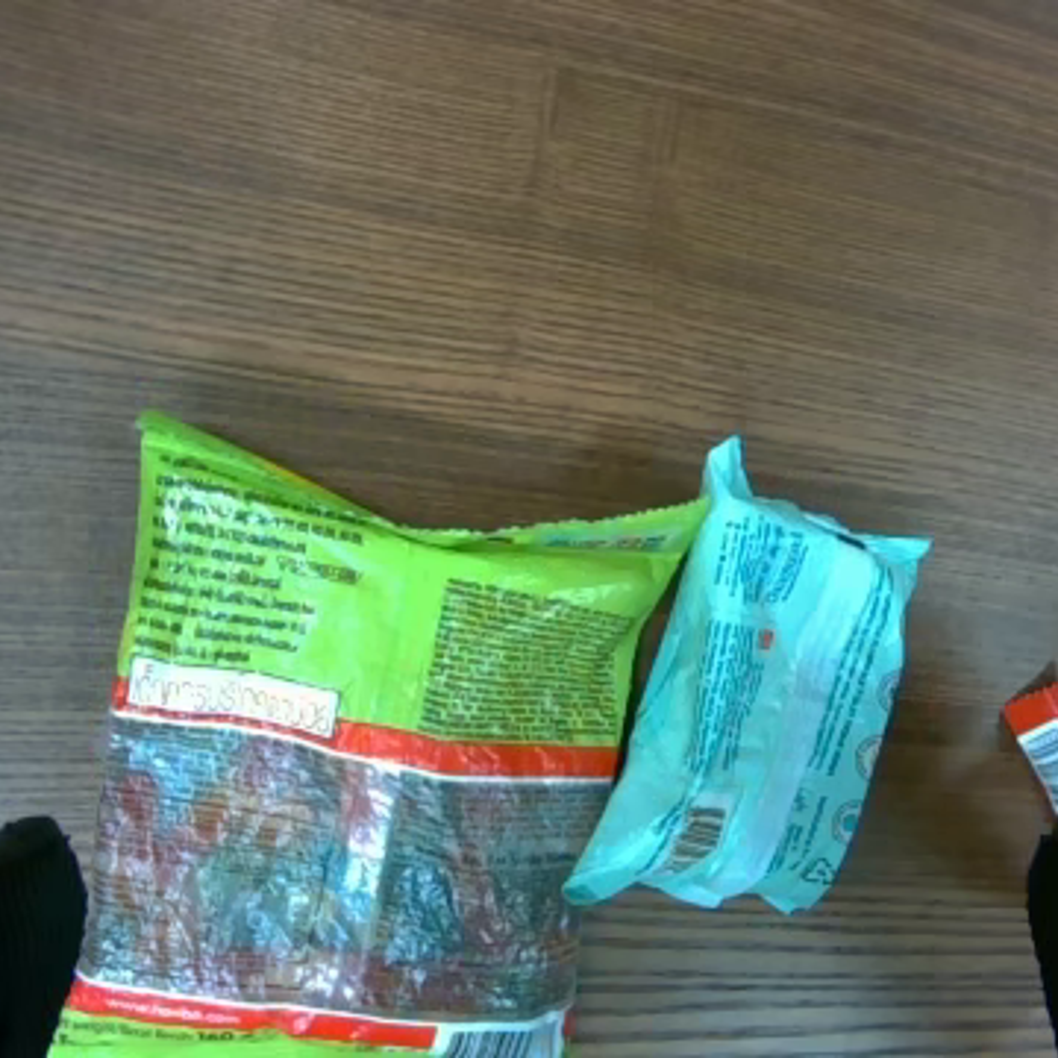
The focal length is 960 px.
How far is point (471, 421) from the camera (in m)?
0.26
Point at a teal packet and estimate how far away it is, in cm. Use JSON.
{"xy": [739, 797], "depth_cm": 24.8}
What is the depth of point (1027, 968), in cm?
32.1
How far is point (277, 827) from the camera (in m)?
0.23
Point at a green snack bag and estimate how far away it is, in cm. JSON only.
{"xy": [371, 674], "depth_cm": 22.9}
